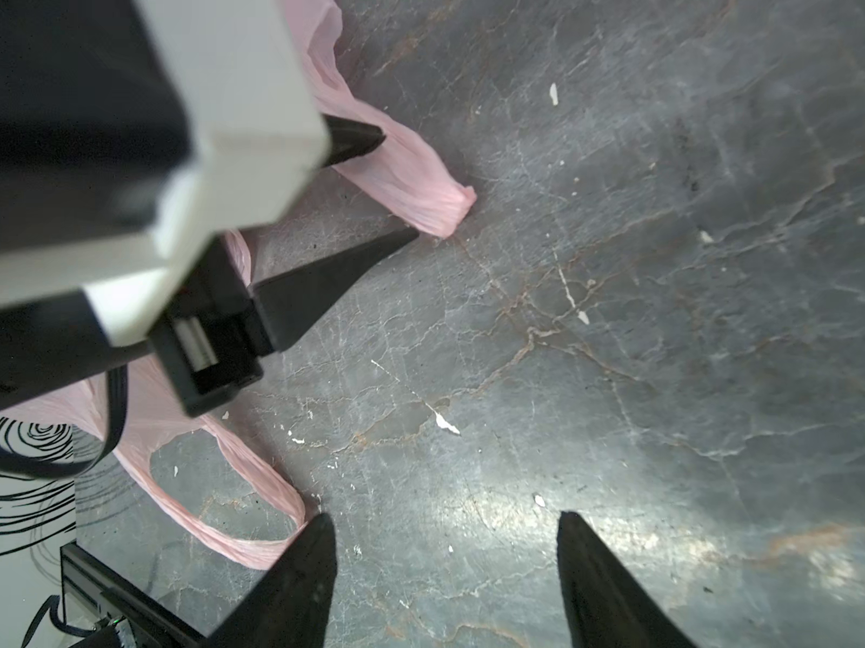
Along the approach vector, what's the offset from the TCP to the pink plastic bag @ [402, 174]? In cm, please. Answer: about 11.7 centimetres
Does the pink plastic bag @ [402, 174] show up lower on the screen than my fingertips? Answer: no
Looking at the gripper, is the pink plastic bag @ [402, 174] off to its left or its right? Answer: left
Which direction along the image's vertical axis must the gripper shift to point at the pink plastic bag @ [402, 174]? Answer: up
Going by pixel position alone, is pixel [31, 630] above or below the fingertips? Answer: below
